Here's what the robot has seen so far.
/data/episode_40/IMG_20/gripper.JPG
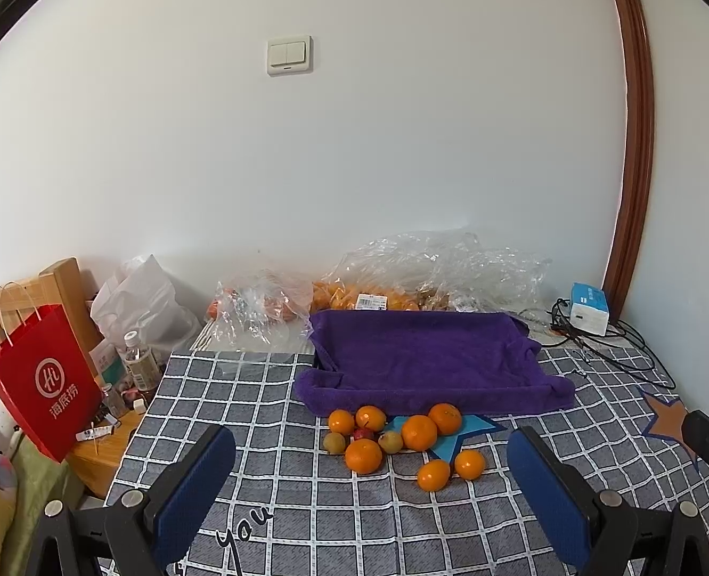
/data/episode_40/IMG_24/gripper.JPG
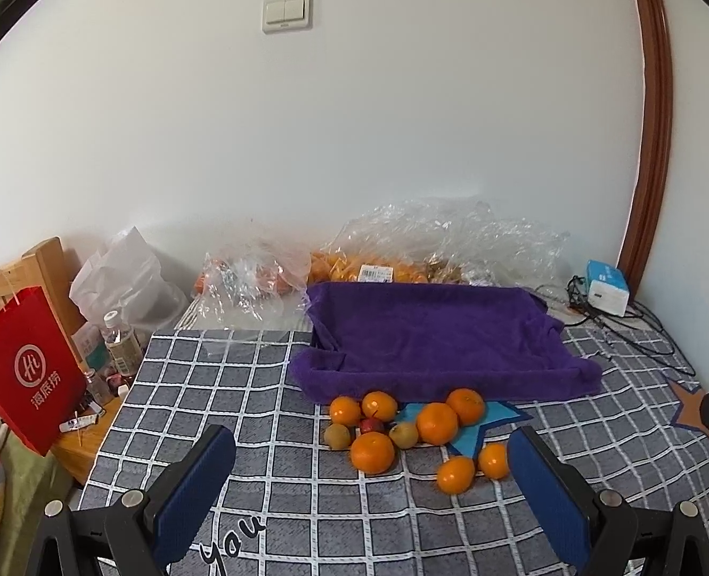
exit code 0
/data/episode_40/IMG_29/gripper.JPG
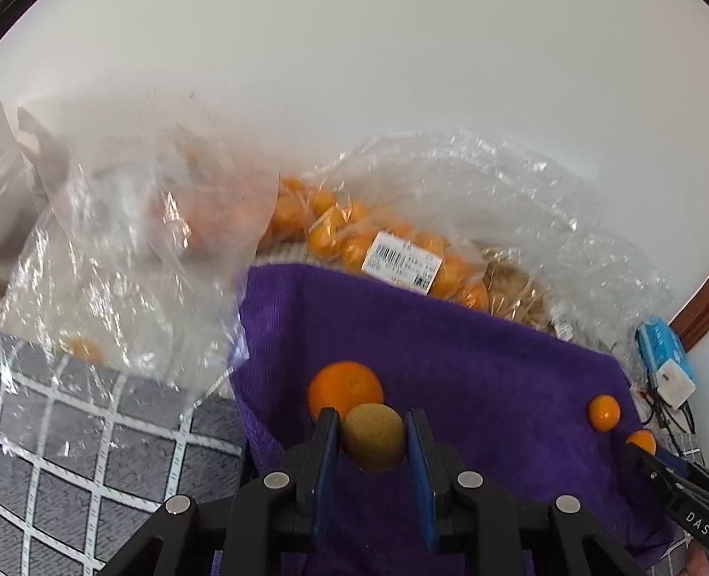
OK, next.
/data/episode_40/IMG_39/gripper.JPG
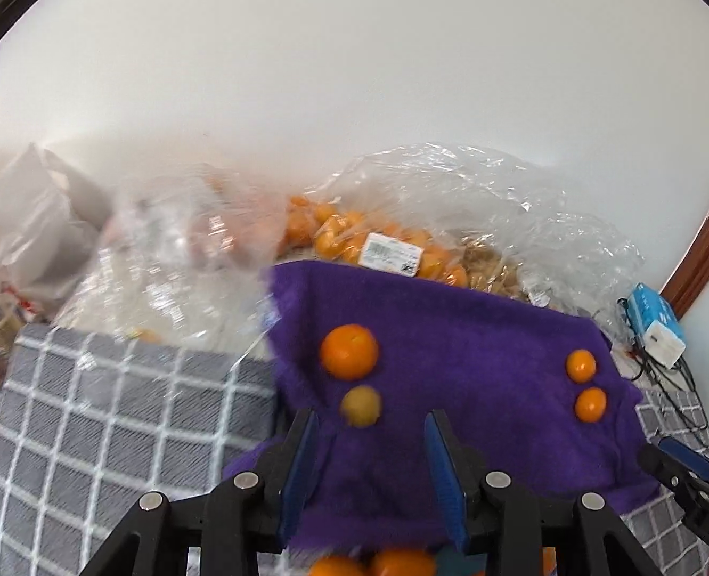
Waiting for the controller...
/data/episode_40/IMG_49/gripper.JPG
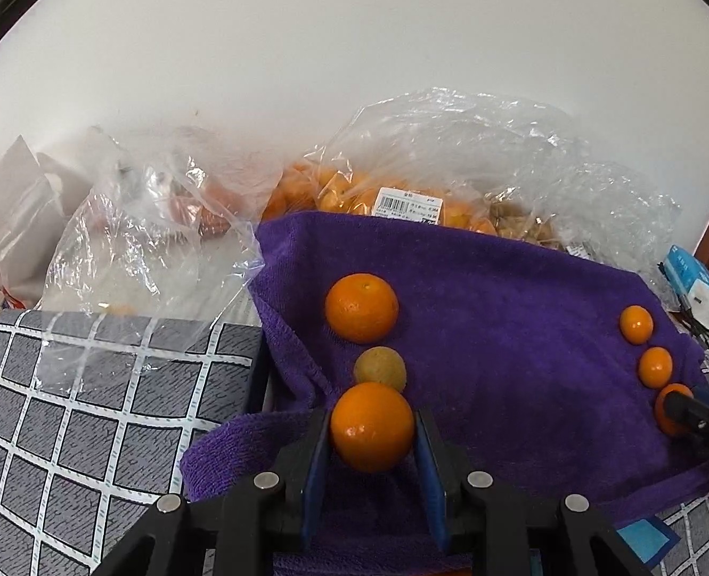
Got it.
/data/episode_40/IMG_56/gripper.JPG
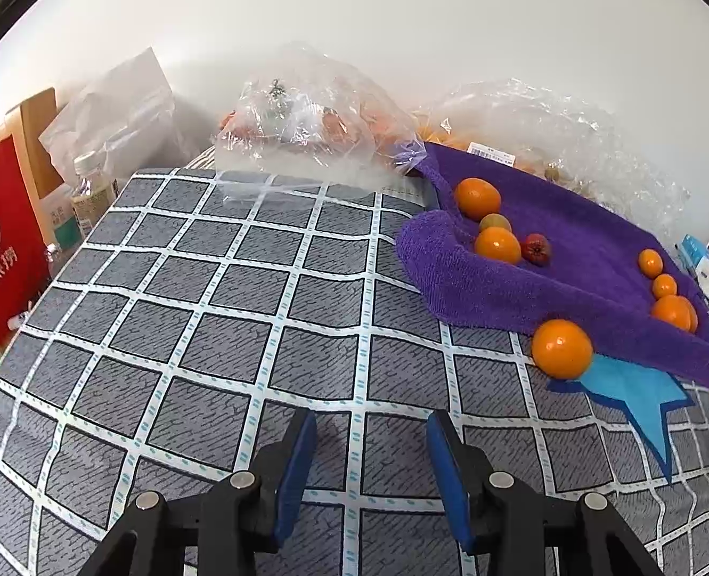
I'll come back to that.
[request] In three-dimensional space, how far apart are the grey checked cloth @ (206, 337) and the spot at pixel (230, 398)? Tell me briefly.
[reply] Looks like 3.5 cm.
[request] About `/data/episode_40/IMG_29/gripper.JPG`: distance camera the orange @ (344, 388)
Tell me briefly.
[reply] Estimated at 15.3 cm.
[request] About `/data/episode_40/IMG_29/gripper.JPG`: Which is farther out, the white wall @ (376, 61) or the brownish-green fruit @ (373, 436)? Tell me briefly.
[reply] the white wall
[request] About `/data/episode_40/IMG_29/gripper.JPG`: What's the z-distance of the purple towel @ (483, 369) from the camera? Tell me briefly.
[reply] Maybe 22.8 cm.
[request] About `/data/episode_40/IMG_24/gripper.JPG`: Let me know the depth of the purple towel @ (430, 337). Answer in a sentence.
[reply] It's 43.0 cm away.
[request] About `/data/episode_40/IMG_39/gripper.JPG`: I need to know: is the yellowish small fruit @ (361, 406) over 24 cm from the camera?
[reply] nope
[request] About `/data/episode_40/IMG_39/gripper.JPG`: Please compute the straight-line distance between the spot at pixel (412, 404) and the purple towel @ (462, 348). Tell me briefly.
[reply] Roughly 8.3 cm in a straight line.
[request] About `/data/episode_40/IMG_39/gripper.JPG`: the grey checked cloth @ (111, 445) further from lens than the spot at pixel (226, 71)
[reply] nope
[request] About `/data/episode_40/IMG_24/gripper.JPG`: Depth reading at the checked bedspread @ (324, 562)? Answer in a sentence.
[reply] That's 18.1 cm.
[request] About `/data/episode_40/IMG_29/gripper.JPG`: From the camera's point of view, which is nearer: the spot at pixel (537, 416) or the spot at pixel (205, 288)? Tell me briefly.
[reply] The spot at pixel (205, 288), I think.
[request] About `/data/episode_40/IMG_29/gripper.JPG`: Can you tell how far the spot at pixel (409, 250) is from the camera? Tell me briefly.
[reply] Around 26.2 cm.
